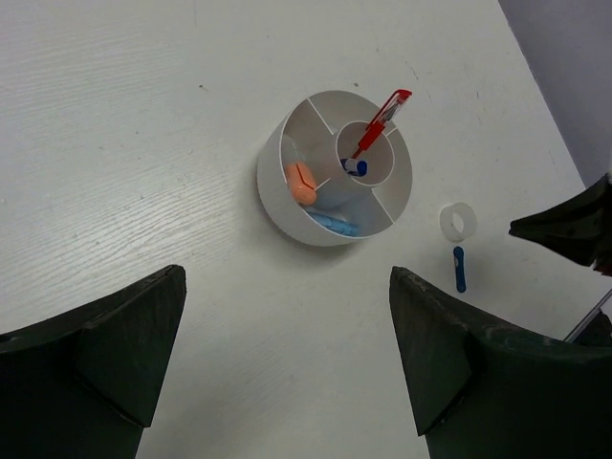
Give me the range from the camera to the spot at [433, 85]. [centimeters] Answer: 56.1 cm, roughly.
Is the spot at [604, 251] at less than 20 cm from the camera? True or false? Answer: False.
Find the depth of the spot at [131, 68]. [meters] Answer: Looks like 0.383 m.
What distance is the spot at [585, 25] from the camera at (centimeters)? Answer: 63.3 cm.
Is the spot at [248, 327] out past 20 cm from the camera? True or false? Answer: True.
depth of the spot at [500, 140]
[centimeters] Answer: Its depth is about 60.4 cm.
